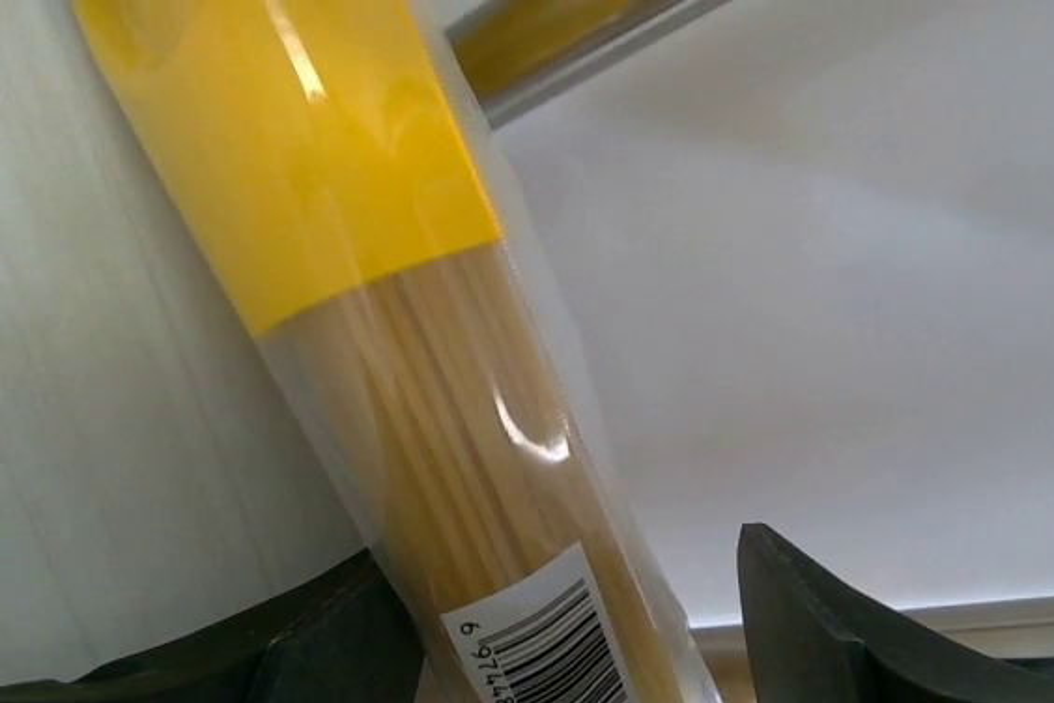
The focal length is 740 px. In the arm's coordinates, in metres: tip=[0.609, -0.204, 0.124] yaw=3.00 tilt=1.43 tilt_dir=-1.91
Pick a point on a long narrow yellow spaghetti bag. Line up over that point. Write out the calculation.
Long narrow yellow spaghetti bag: at (313, 148)
Where the gripper would land: (470, 564)
Gap right in the image ≈ -0.079 m
Gap up in the image ≈ 0.031 m
Image right, in the arm's axes = (cos(yaw), sin(yaw)) = (cos(3.00), sin(3.00)) = (-0.990, 0.141)
Image up, in the arm's axes = (-sin(yaw), cos(yaw)) = (-0.141, -0.990)
Move = gap right · image right + gap up · image up = -0.079 · (-0.990, 0.141) + 0.031 · (-0.141, -0.990) = (0.074, -0.042) m
Target = tip + move = (0.609, -0.204) + (0.074, -0.042) = (0.683, -0.246) m
Distance to move = √(0.074² + (-0.042)²) = 0.085 m
Lined up before the move (within 0.02 m)? 0.085 ≥ 0.02, so no
